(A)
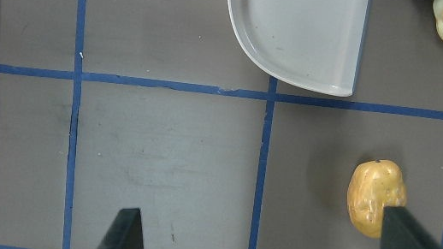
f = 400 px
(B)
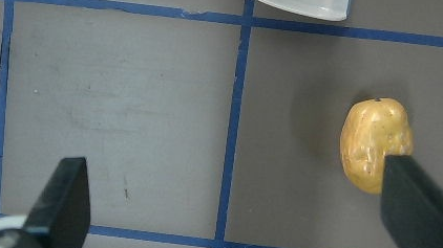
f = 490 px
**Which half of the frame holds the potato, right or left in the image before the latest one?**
right

